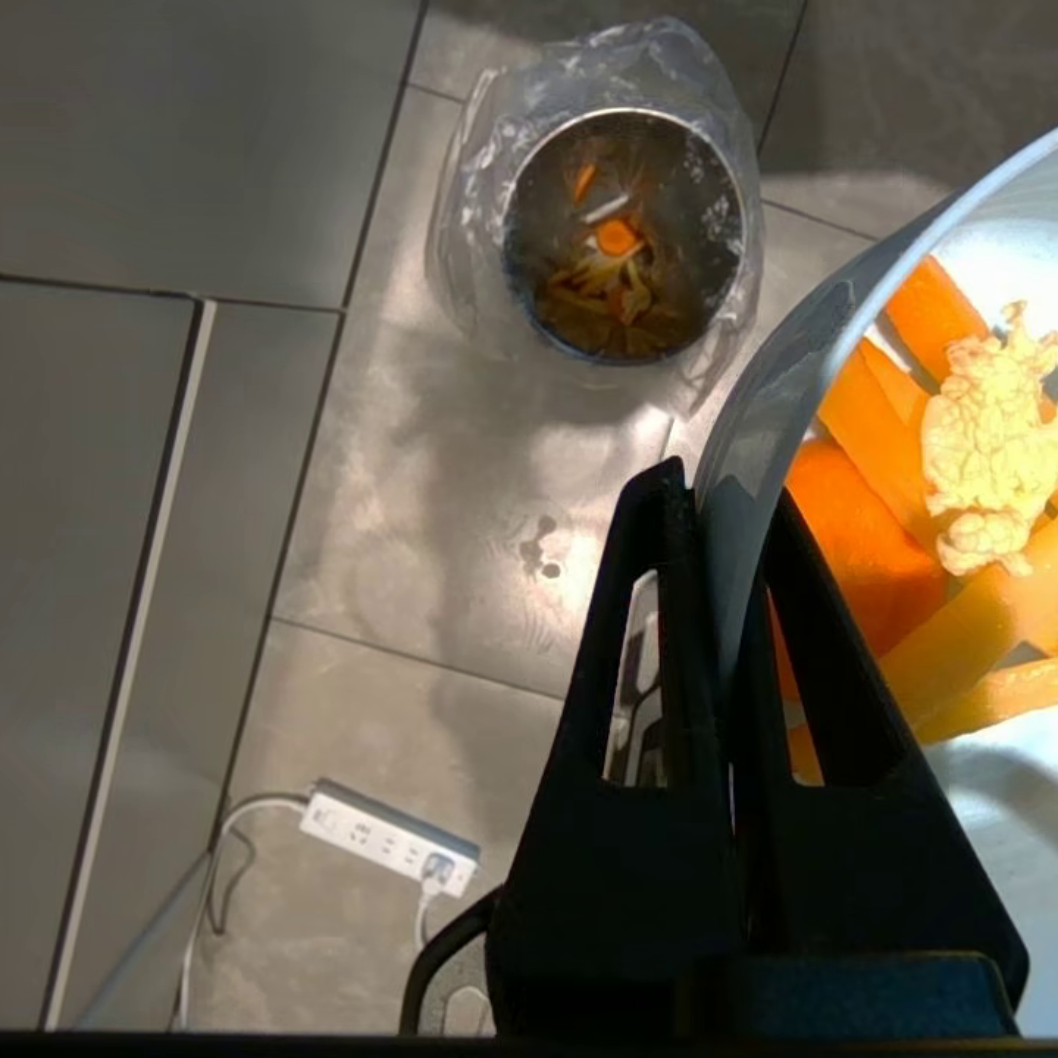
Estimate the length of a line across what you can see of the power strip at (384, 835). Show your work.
Physical span ≈ 20.8 cm
Opposite edges: (308, 802), (472, 874)
Span in pixels = sqrt((472 - 308)^2 + (874 - 802)^2) = 179 px
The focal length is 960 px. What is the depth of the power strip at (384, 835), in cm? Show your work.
Depth = focal length * physical span / span in pixels = 960 * 20.8 / 179 = 111.6 cm
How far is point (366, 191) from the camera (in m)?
0.875
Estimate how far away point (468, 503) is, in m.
1.055
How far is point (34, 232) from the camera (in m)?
0.397
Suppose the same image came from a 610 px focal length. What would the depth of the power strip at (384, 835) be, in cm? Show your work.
Depth = focal length * physical span / span in pixels = 610 * 20.8 / 179 = 70.9 cm
